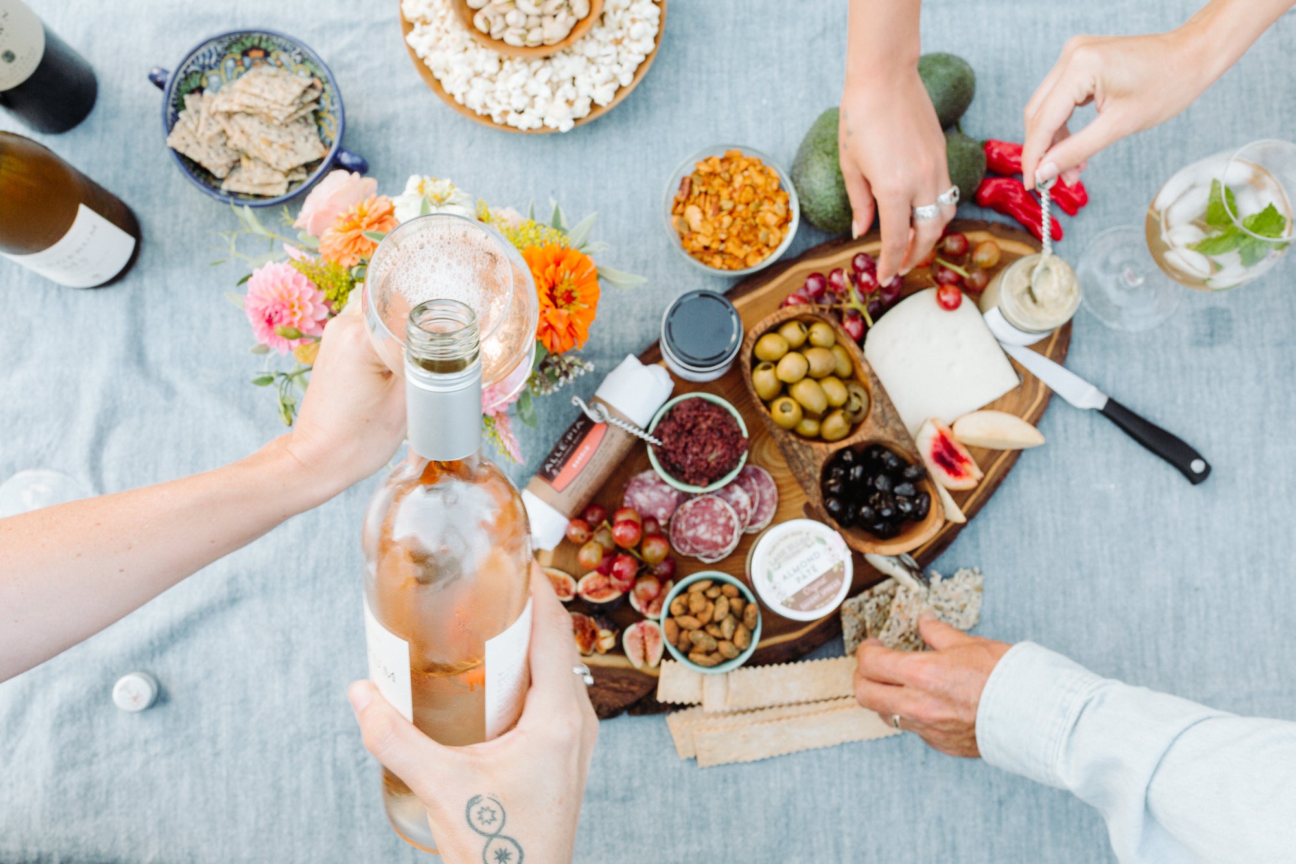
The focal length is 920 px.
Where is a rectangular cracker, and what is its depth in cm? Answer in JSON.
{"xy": [786, 733], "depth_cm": 71.8}
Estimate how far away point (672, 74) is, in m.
0.77
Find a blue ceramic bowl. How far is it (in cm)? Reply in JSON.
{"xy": [227, 69], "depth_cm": 70.3}
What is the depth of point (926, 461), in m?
0.71
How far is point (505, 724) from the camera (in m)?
0.50
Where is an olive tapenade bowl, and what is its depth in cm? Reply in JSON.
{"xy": [855, 440], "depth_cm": 68.5}
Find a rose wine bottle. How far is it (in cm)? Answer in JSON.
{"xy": [444, 560], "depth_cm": 44.9}
